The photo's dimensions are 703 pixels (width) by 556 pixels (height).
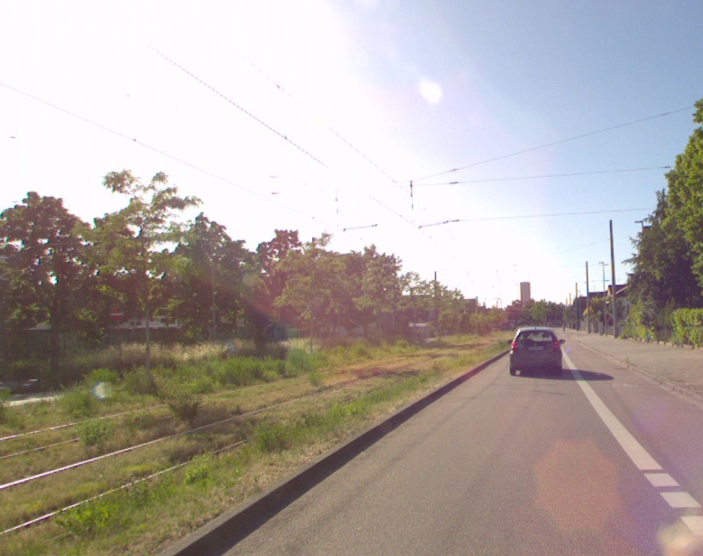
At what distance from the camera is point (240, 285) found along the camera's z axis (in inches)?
2191

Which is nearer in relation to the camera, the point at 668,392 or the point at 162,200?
the point at 668,392

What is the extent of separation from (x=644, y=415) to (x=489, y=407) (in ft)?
9.59

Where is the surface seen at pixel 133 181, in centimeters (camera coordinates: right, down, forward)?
(-551, -254, 1968)

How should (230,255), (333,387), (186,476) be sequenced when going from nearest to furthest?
(186,476)
(333,387)
(230,255)

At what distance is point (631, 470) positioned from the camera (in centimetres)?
578

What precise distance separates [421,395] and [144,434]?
480 cm

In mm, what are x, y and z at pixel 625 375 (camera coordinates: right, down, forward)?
(7850, 2755, 16653)

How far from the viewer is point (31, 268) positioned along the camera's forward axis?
39.2 meters

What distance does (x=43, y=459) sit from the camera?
9340 mm

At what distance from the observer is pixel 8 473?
875cm

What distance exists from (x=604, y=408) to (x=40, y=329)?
39.1m

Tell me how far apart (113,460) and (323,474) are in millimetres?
3437

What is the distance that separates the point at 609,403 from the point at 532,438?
383cm

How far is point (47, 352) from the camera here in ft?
142

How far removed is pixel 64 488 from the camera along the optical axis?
7.64 meters

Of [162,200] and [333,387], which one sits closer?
[333,387]

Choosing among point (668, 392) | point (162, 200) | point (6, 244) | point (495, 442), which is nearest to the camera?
point (495, 442)

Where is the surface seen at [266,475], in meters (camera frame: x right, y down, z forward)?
(-0.74, 1.90, 6.45)

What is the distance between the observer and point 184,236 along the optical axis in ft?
66.5

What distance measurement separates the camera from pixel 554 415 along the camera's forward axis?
9910mm

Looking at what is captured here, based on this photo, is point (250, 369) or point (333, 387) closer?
point (333, 387)

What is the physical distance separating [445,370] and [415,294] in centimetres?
3274
